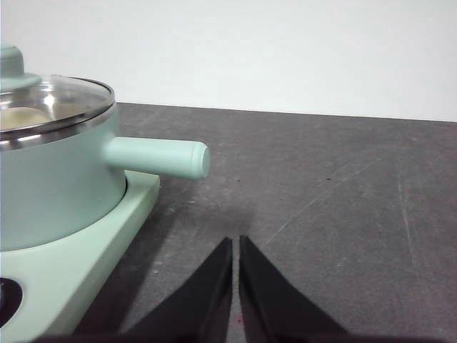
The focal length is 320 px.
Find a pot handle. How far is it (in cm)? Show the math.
Pixel: (161, 156)
Endpoints: (103, 151), (209, 161)
Span in the image = √((209 - 103)² + (161 - 151)²) = 106 px
Physical span ≈ 8.5 cm
Depth = focal length × physical span / span in the image = 320 × 8.5 / 106 = 25.7 cm
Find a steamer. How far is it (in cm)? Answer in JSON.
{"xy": [58, 179], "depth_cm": 23.4}
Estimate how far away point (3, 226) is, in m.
0.229
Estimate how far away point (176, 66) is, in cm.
70.4
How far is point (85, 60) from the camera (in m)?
0.725
